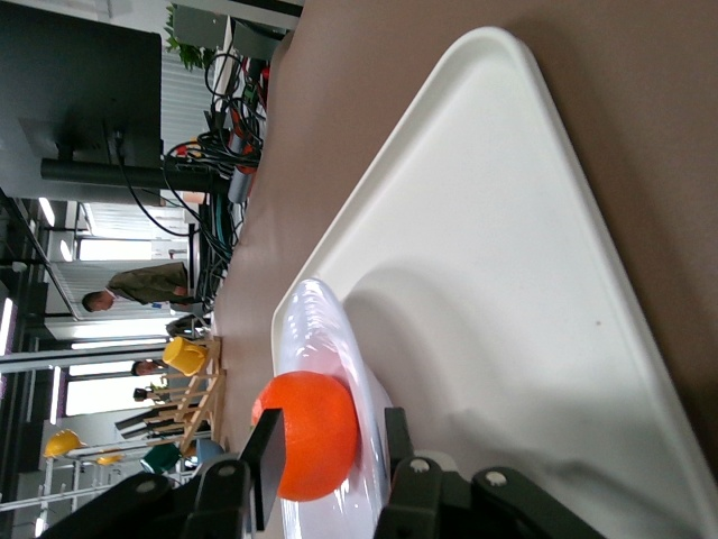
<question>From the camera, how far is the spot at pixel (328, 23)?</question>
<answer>35 cm.</answer>
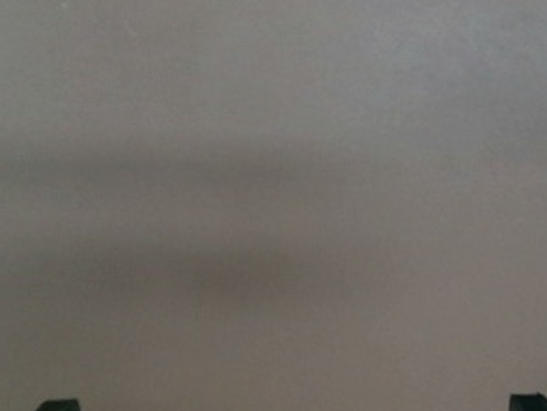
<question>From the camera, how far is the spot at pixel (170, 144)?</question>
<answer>58 cm.</answer>
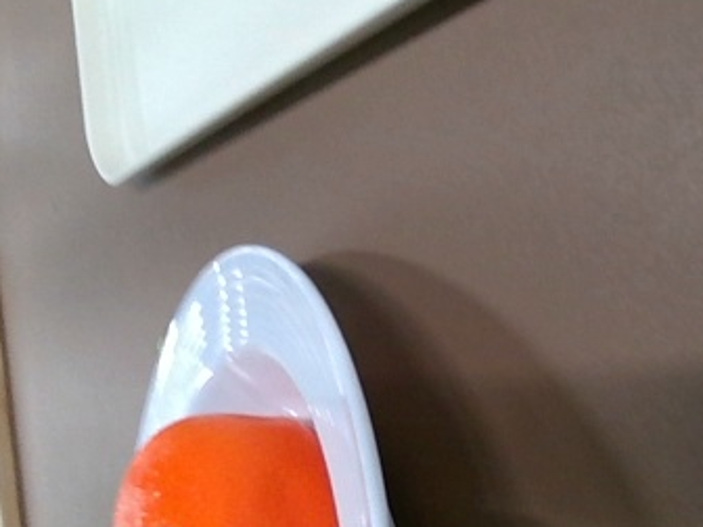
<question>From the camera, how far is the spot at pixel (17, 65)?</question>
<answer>57 cm.</answer>
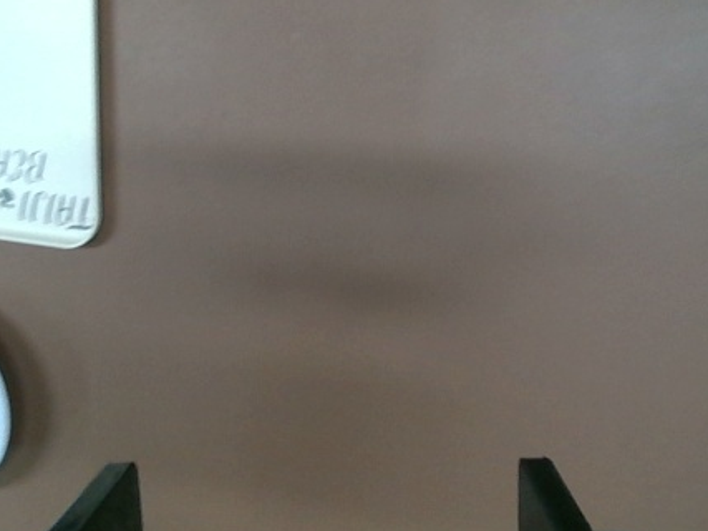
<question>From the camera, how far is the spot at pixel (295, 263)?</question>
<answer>55 cm.</answer>
